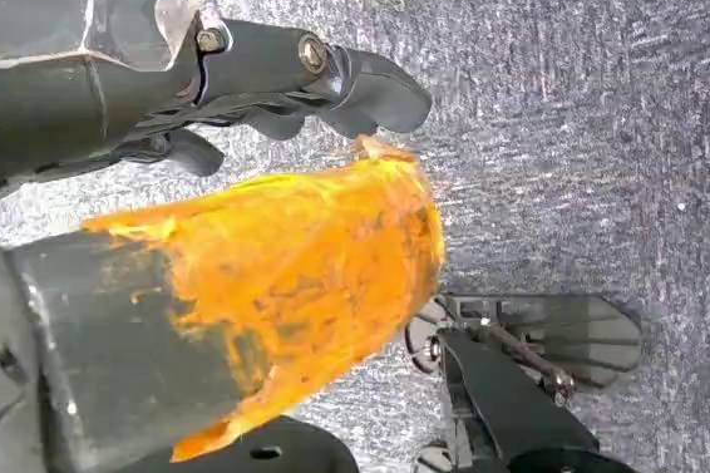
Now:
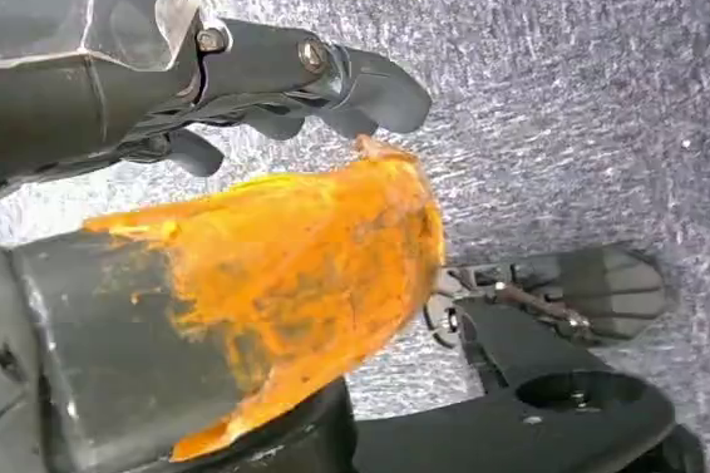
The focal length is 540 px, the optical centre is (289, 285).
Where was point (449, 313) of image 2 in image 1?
[431, 341]
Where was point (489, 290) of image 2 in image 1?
[473, 323]
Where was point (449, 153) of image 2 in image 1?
[449, 181]
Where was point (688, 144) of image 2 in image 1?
[683, 207]
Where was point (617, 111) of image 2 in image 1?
[620, 164]
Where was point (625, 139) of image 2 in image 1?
[623, 193]
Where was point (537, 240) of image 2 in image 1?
[525, 279]
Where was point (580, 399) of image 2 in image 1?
out of view
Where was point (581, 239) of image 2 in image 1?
[568, 284]
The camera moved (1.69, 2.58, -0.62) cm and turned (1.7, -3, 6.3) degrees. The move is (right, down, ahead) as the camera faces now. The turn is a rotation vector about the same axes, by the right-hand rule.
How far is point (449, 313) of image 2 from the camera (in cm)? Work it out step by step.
In image 1: (431, 341)
Lens distortion: small
Without the rotation = (431, 341) rotated by (-1.7, 3, -6.3) degrees = (468, 340)
Shift in y = 340 - 313 = 27 px
Pixels from centre = 340 - 285 = 55 px
Depth = (focal length · move down - pixels from centre · move ahead) / shift = (540 · 2.58 - 55 · (-0.62)) / 27 = (1393.2 - (-34.1)) / 27 = 1427.3 / 27 = 52.9 cm
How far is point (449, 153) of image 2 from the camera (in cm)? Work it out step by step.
In image 1: (449, 181)
Lens distortion: small
Without the rotation = (449, 181) rotated by (-1.7, 3, -6.3) degrees = (467, 177)
Shift in y = 177 - 153 = 24 px
Pixels from centre = 177 - 285 = -108 px
Depth = (focal length · move down - pixels from centre · move ahead) / shift = (540 · 2.58 - (-108) · (-0.62)) / 24 = (1393.2 - 66.96) / 24 = 1326.24 / 24 = 55.3 cm
